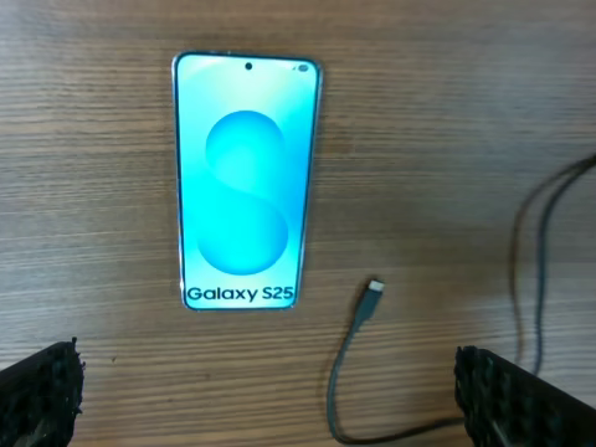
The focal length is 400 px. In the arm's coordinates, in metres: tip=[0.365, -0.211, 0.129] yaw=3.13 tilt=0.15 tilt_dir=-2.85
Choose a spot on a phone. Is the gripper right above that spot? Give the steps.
Phone: at (246, 97)
Spot straight below the gripper: (240, 189)
Error right in the picture ≈ 0.003 m
Error up in the picture ≈ 0.047 m
Picture right, in the arm's axes = (cos(yaw), sin(yaw)) = (cos(3.13), sin(3.13)) = (-1.000, 0.012)
Picture up, in the arm's axes = (-sin(yaw), cos(yaw)) = (-0.012, -1.000)
Move = error right × picture right + error up × picture up = 0.003 × (-1.000, 0.012) + 0.047 × (-0.012, -1.000) = (-0.004, -0.047) m
New position = tip + move = (0.365, -0.211) + (-0.004, -0.047) = (0.361, -0.258) m
Length of the move = √((-0.004)² + (-0.047)²) = 0.047 m
Lined up (within 0.02 m)? 0.047 ≥ 0.02, so no
